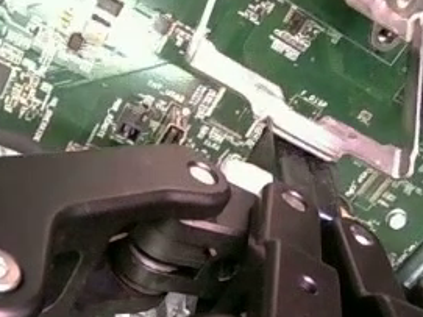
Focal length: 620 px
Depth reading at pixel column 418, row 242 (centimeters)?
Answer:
~23.0 cm
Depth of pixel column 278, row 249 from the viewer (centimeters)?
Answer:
~9.7 cm
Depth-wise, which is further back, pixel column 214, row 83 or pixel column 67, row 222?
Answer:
pixel column 214, row 83
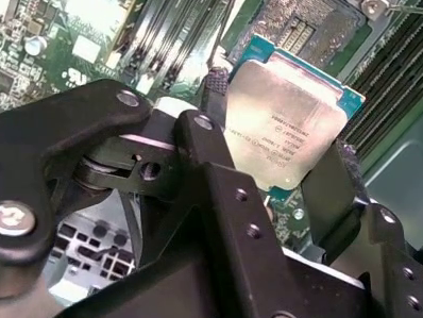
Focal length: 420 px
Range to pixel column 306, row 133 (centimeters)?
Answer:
~14.5 cm
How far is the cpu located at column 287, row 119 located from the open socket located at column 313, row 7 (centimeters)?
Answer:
~10.1 cm
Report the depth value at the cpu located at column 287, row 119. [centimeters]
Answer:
~14.3 cm
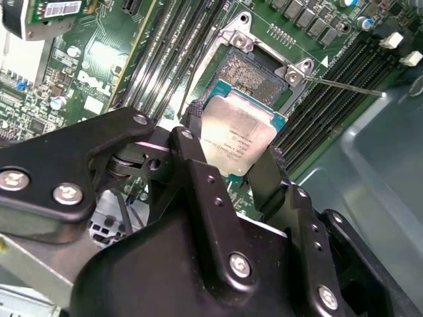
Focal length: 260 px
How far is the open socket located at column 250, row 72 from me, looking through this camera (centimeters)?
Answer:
~19.1 cm
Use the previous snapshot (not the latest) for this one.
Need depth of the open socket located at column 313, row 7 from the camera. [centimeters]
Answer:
~21.5 cm
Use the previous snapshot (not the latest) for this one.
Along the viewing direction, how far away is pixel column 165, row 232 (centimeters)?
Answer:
~9.7 cm
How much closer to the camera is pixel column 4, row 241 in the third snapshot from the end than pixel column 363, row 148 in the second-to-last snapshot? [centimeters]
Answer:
17.9 cm
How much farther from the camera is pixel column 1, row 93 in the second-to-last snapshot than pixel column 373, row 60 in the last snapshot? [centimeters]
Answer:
7.9 cm
